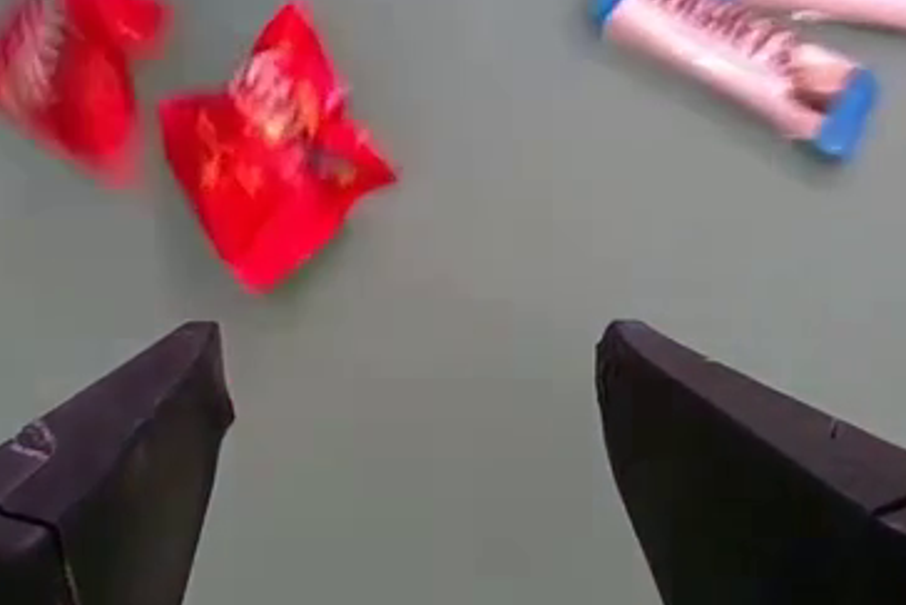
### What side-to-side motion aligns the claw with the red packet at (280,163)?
Left: 33 mm

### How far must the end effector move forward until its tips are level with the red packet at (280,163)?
141 mm

